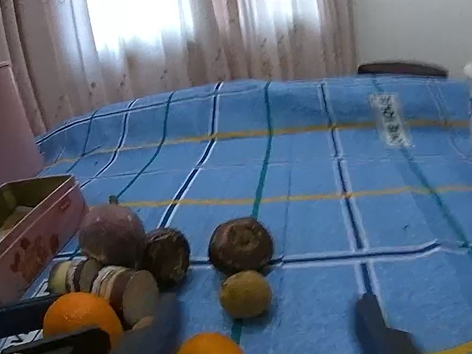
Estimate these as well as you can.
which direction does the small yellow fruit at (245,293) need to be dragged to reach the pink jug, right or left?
left

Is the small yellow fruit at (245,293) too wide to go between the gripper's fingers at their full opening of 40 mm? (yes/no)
no

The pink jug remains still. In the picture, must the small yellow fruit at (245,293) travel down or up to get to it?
up

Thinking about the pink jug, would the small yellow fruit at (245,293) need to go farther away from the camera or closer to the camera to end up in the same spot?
farther

